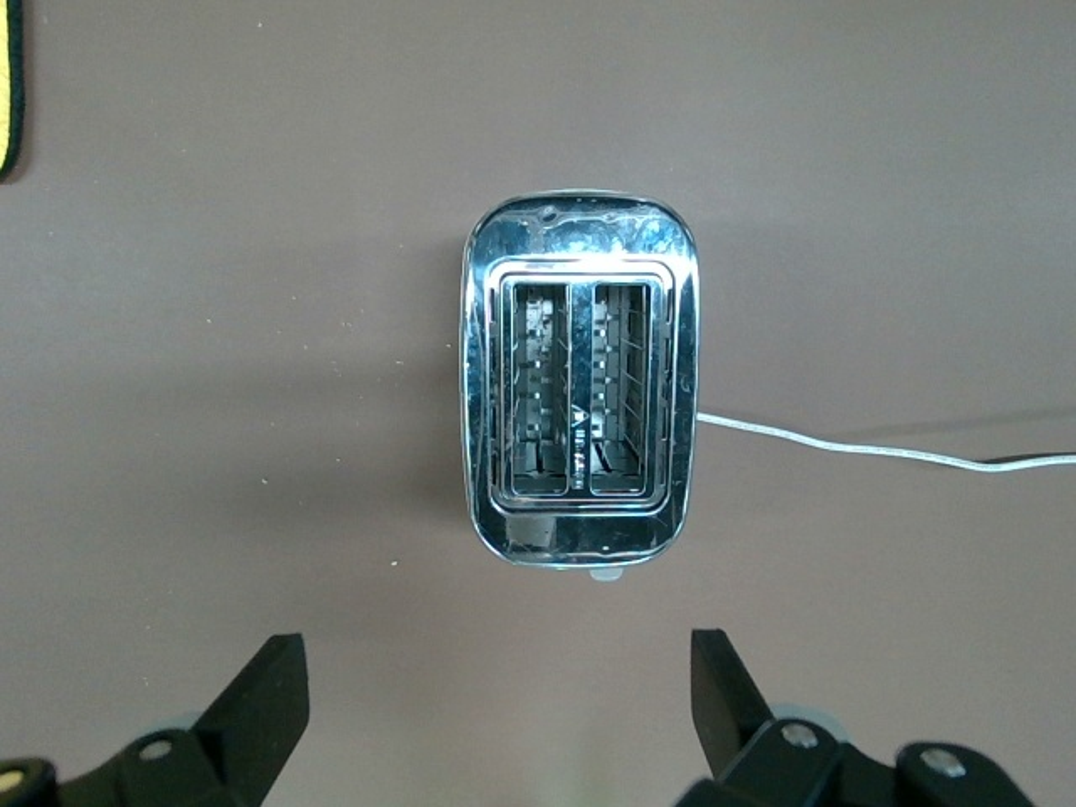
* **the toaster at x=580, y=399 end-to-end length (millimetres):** 246
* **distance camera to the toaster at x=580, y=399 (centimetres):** 42.5
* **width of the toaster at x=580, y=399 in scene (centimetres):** 15.4
